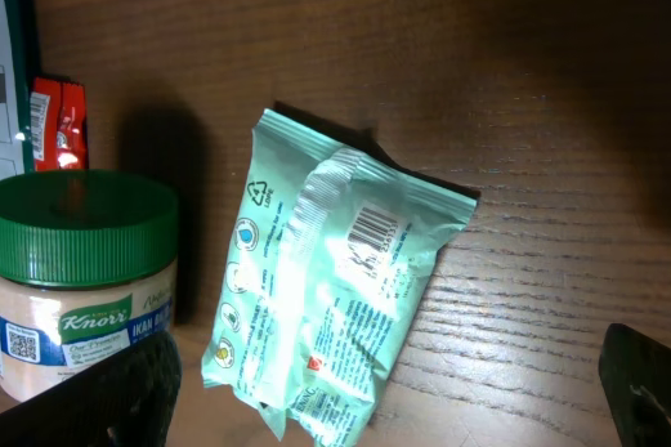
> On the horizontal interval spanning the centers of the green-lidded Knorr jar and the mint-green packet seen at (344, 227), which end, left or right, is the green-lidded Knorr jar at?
Left
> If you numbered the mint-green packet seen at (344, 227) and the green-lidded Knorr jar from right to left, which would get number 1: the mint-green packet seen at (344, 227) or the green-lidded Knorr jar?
The mint-green packet
